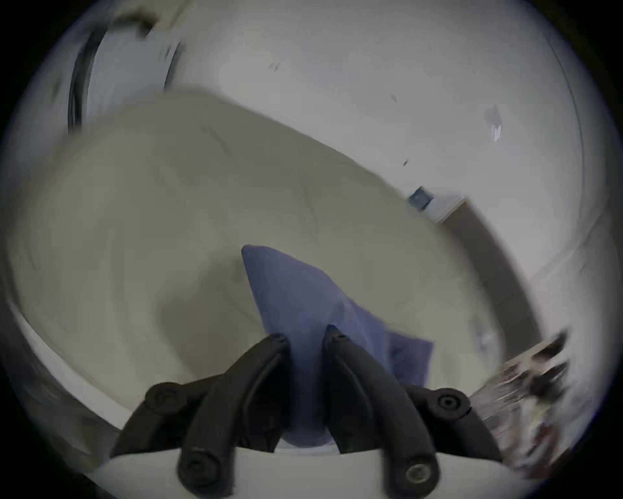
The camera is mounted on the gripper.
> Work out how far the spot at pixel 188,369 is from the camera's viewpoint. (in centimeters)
about 15.2cm
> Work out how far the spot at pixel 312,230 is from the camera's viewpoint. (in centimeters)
about 38.9cm
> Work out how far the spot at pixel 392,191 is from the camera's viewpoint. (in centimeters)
about 98.8cm
